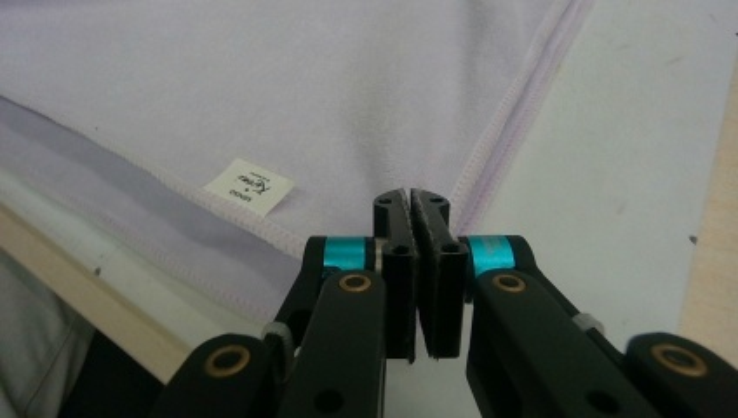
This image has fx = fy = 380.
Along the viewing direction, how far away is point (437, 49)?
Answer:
About 20.4cm.
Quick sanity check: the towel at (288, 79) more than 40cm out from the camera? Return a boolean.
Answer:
False
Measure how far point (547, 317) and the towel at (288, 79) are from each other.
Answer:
About 18.3cm.
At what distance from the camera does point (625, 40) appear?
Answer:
About 19.0cm.
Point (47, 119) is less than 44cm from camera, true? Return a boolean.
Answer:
True
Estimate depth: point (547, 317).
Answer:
About 6.0cm.
